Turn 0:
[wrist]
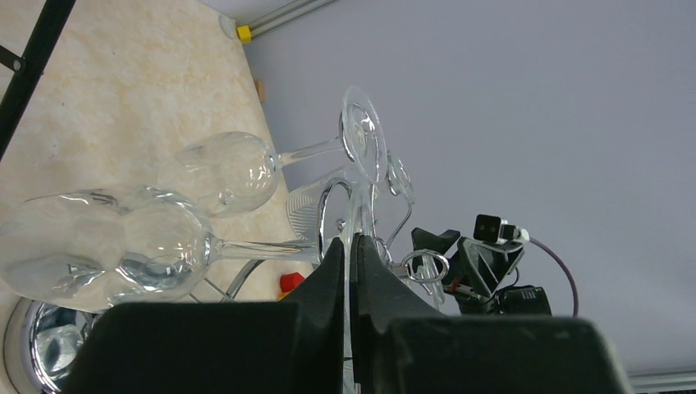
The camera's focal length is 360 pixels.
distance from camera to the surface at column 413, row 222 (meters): 0.857
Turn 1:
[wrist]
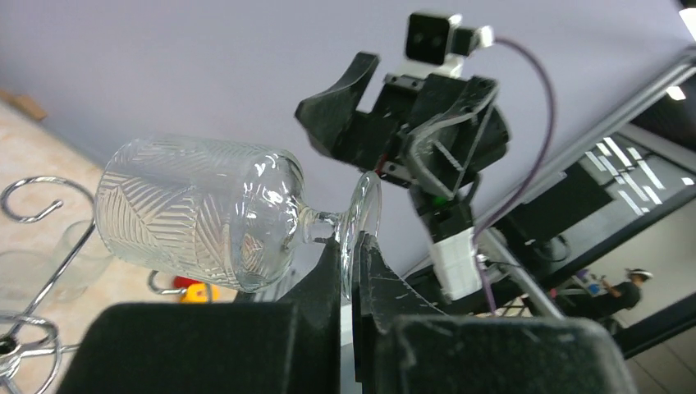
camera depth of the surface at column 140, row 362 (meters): 0.031
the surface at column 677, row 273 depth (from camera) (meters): 3.251
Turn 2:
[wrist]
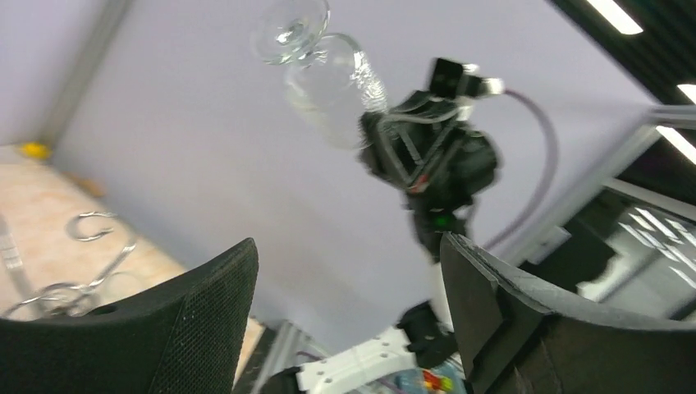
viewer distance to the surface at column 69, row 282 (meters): 0.628
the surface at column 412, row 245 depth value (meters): 0.849
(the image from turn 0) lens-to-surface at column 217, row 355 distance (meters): 0.031
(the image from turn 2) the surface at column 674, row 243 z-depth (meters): 3.643
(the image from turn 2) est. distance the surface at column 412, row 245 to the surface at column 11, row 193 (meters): 0.837
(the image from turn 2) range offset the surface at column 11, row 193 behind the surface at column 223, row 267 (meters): 0.583
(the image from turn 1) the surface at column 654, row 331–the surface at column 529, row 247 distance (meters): 3.484
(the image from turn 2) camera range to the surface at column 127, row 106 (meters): 0.822
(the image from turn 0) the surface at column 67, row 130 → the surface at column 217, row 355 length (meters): 0.486
